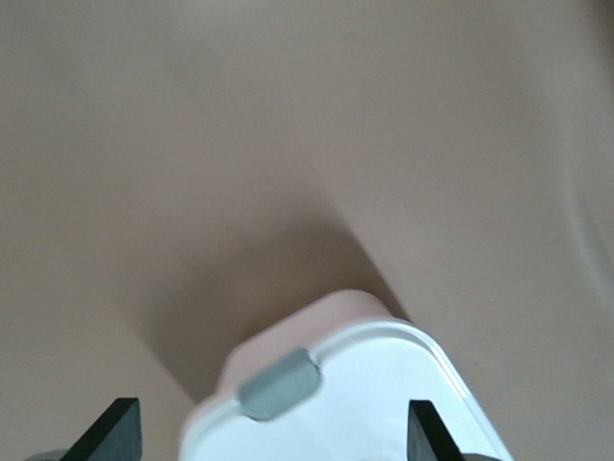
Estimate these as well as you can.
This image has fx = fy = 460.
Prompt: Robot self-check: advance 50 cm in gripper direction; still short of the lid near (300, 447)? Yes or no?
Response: no

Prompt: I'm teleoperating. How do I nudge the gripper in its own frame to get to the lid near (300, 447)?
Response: right 0.8 cm, down 11.1 cm and forward 19.0 cm

